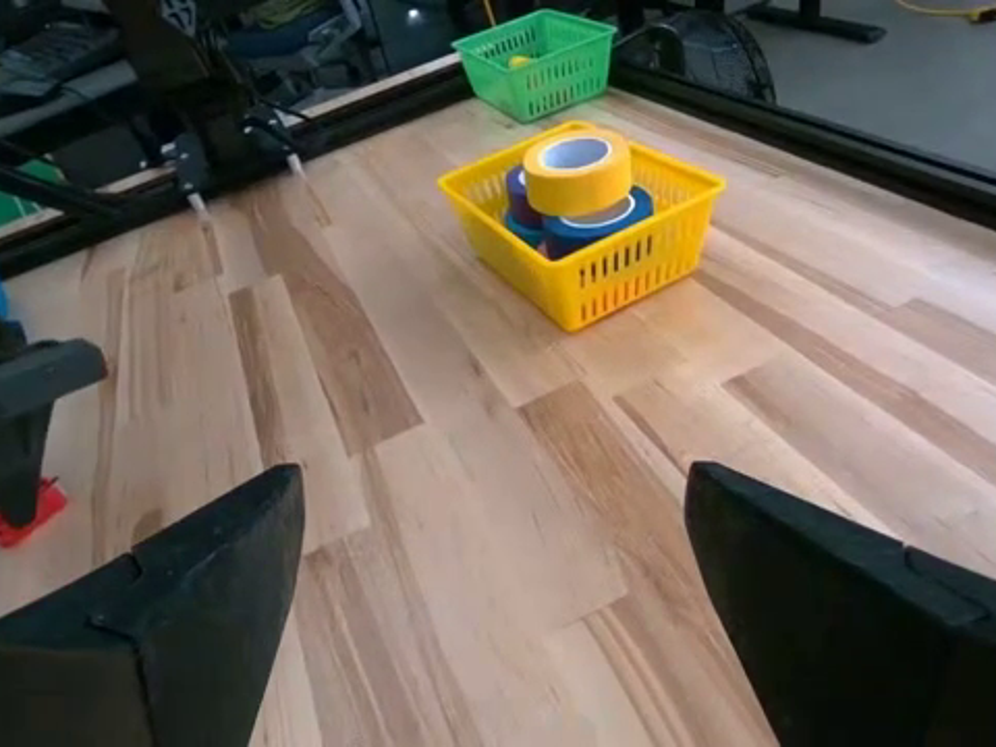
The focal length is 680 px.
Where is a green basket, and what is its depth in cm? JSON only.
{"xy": [569, 59], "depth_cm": 60.9}
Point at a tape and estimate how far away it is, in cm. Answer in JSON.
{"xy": [579, 162], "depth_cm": 38.9}
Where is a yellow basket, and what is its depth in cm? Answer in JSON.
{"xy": [617, 270], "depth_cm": 35.9}
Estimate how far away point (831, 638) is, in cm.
7.4
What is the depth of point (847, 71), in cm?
248.6
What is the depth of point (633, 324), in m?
0.373
